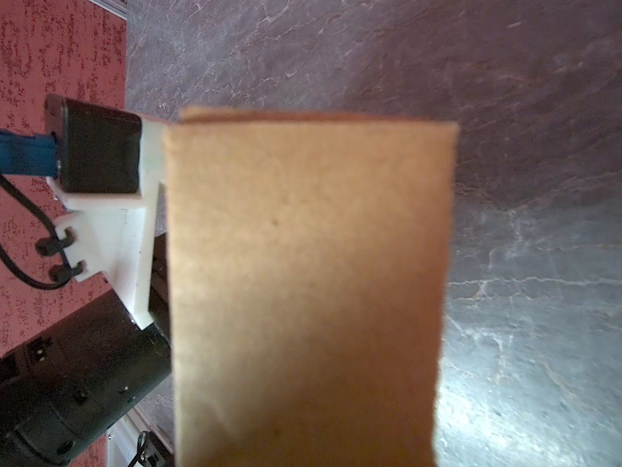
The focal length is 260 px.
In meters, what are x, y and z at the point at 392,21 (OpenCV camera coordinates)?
(0.061, -0.151, 0.200)

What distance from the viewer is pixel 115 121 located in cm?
9.3

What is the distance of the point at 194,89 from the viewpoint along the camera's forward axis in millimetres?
345

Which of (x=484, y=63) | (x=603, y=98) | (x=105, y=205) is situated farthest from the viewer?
(x=484, y=63)

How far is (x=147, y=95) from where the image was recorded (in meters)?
0.423

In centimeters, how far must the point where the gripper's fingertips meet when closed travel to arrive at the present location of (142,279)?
8.3

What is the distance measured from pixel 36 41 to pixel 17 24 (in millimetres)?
27

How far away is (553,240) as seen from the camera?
159mm

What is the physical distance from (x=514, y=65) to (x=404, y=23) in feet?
0.263

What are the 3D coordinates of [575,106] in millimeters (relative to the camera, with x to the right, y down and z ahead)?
(143, -65, 151)

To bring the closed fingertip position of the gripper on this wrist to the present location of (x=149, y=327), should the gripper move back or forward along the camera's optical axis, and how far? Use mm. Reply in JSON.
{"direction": "forward", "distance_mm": 34}

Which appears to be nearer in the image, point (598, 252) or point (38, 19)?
point (598, 252)

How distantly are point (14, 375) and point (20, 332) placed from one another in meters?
0.539

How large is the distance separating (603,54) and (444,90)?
72mm

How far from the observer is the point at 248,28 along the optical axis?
0.284 metres

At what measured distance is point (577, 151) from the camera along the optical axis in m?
0.152

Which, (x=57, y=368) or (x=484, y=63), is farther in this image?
(x=484, y=63)

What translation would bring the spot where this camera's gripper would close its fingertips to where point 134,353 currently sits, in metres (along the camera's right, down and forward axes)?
(-0.078, 0.006, 0.027)

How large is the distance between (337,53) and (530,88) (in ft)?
0.461

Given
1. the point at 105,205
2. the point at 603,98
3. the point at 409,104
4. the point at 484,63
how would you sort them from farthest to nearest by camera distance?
the point at 409,104 > the point at 484,63 > the point at 603,98 > the point at 105,205

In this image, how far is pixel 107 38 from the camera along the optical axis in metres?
0.490

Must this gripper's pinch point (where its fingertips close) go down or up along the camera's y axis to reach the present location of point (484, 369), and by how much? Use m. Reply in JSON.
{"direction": "down", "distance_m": 0.034}

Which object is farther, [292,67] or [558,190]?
[292,67]

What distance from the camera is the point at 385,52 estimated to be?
20.4 centimetres

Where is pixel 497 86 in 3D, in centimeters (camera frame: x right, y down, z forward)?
(11.4, -8.5, 16.8)

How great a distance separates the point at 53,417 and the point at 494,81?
281mm

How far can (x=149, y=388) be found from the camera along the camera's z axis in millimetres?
133
